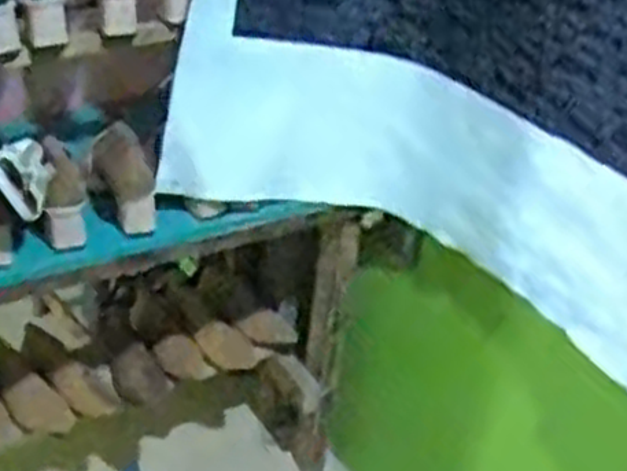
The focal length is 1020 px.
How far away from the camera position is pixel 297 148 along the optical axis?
4.806ft

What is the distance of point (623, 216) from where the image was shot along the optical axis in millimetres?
1216

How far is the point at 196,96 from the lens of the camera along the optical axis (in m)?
1.395

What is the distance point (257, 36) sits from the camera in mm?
1377

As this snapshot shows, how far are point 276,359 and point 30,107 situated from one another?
0.672 metres

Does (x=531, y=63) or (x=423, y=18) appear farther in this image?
(x=423, y=18)

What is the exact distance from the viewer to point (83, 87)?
4.510 feet

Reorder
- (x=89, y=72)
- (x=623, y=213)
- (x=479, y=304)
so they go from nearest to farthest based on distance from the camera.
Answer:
(x=623, y=213), (x=89, y=72), (x=479, y=304)

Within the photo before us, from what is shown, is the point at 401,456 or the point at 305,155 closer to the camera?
the point at 305,155

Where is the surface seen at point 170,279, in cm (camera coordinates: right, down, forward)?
(-27.6, 8.5, 196.7)

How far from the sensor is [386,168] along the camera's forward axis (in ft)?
4.879

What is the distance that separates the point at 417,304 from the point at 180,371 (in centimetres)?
42.5

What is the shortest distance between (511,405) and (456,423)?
107mm

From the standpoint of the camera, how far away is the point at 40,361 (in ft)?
5.483

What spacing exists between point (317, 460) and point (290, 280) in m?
0.351

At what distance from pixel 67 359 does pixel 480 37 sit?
844 millimetres

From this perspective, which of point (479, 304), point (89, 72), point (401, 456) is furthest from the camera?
point (401, 456)

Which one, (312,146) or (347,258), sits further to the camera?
(347,258)

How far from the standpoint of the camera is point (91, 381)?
1624 millimetres

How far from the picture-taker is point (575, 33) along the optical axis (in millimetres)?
1175

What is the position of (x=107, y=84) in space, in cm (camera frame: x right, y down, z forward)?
(-28.0, -20.6, 137.6)

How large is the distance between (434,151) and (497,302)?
0.254 m

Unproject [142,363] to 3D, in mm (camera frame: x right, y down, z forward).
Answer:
(-294, 219, 1736)
